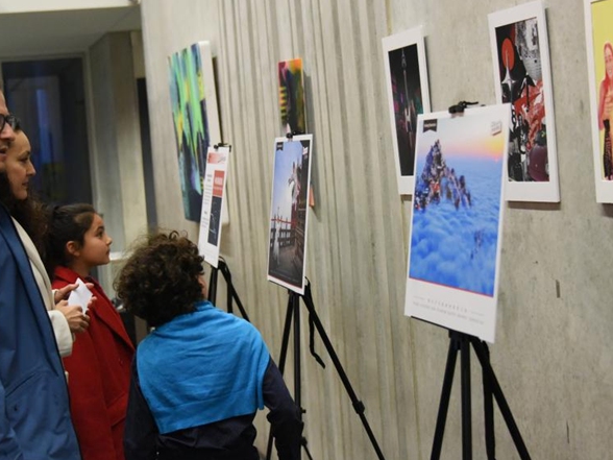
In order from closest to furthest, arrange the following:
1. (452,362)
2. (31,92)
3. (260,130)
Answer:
(452,362), (260,130), (31,92)

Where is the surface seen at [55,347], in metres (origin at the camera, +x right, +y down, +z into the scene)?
(-0.59, 0.28, 2.58)

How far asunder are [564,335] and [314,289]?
2010 millimetres

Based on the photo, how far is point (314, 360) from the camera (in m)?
5.16

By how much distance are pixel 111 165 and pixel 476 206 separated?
8.63m

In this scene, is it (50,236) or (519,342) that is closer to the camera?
(519,342)

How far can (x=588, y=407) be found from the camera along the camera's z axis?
3030 millimetres

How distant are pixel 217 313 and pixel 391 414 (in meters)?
1.25

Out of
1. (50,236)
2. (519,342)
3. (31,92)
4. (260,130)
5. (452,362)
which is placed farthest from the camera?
(31,92)

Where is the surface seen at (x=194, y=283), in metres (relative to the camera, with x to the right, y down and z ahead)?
(-0.34, 0.16, 3.30)

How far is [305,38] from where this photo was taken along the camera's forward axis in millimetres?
4808

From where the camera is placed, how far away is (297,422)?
10.7 feet

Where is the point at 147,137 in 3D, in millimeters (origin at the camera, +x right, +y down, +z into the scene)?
(-1603, -936, 11102)

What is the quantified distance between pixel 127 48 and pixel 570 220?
25.7 feet

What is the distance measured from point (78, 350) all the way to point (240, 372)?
69 cm

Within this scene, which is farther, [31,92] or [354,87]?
[31,92]

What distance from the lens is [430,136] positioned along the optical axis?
2.99 meters

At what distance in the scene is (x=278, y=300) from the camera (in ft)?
18.2

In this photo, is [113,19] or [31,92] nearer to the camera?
[113,19]

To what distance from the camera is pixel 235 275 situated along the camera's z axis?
6.45 metres

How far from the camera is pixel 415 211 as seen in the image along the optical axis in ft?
9.87

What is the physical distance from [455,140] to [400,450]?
175 centimetres

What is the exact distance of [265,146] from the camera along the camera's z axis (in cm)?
554
